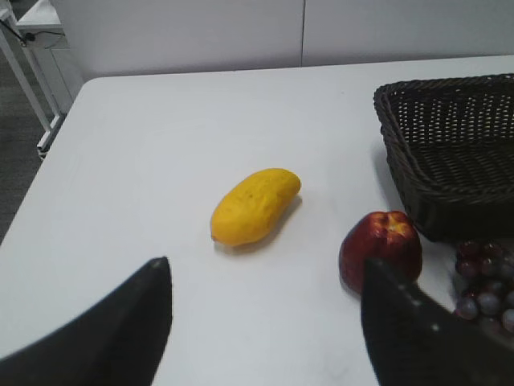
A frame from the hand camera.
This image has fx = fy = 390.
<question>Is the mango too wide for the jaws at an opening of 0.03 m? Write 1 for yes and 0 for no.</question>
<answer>1</answer>
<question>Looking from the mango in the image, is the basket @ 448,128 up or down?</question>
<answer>Up.</answer>
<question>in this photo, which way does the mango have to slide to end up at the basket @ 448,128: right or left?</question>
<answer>Right.</answer>
